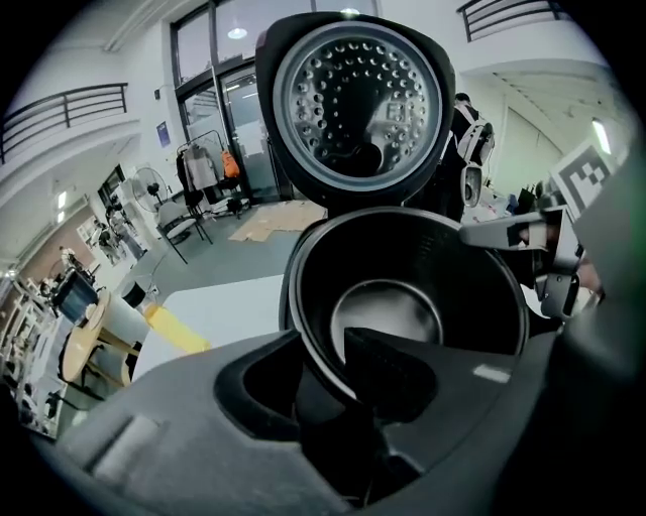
How far is point (x=250, y=207) from me, looking through this camera in metres? 2.73
How far is point (x=261, y=158) from me, looking through this camera in metres? 2.27
How far is point (x=227, y=142) from me, looking through this camera in metres? 1.98
How far is point (x=198, y=210) from me, looking through this camera in metres? 2.53
How far is point (x=274, y=256) from me, looking through this camera in metres? 1.64
